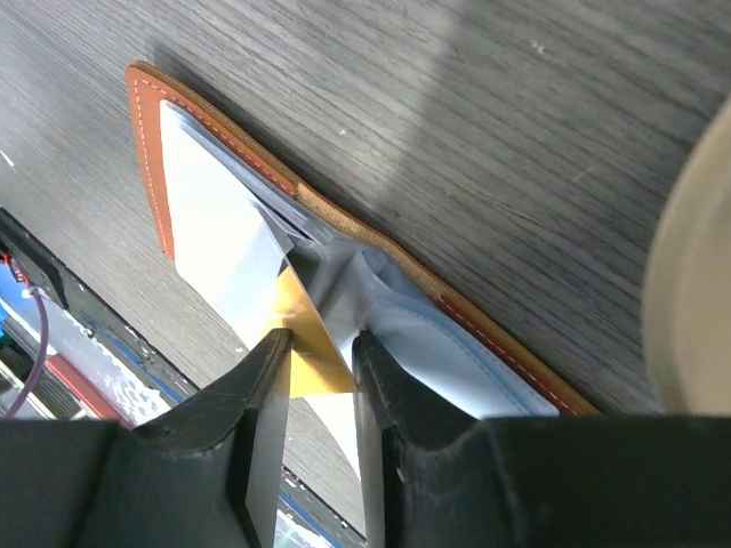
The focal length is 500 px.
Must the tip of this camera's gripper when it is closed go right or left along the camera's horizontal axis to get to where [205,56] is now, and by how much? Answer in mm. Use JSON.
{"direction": "left", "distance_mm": 26}

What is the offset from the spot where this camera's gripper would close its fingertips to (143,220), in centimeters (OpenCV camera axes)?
(-8.4, -4.3, 6.3)

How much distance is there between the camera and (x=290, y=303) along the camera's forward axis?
14.1 centimetres

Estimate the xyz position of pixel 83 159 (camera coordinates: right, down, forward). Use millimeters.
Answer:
(-124, -51, 209)

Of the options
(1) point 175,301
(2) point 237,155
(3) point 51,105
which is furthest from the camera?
(1) point 175,301

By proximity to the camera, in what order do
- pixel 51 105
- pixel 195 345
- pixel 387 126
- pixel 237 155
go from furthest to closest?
pixel 195 345
pixel 51 105
pixel 237 155
pixel 387 126

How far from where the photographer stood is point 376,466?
0.271ft

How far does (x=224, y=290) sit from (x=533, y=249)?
0.11 metres

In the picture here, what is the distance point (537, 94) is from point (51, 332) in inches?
28.94

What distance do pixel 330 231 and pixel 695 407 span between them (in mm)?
79

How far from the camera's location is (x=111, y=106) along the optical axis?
164mm

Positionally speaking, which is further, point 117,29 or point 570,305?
point 117,29

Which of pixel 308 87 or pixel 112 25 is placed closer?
pixel 308 87

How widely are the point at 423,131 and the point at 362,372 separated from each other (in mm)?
54

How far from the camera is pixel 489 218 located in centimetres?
10.0

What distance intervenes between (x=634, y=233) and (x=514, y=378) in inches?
1.79

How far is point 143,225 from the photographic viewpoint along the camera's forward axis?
21.4 centimetres

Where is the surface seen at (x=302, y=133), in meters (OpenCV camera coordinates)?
(-0.015, -0.033, 0.117)

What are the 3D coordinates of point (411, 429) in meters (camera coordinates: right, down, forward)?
(0.007, 0.023, 0.074)

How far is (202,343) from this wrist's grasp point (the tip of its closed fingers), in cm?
14.4

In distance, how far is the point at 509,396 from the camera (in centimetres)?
11.8

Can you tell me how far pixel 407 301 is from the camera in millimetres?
119

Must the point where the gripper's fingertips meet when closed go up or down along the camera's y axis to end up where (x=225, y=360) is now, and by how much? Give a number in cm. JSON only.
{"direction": "down", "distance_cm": 2.7}

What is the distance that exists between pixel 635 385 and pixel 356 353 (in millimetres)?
64

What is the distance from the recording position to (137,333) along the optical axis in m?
0.35

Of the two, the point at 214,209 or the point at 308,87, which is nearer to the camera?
the point at 308,87

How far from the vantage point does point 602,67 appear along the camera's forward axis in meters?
0.07
